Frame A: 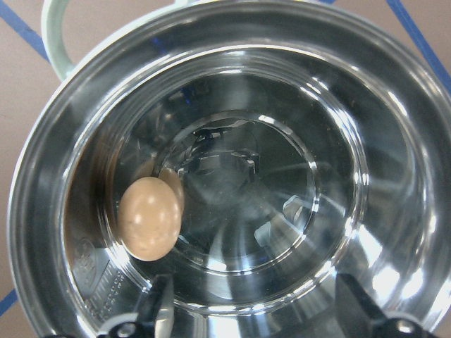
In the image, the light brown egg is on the left.
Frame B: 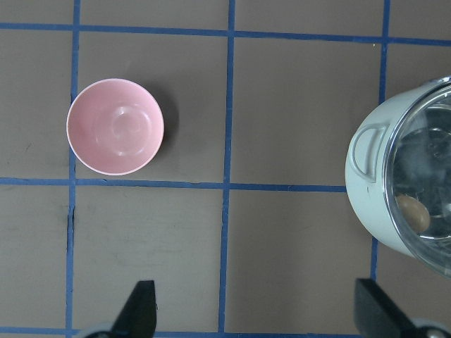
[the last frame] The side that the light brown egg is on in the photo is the right.
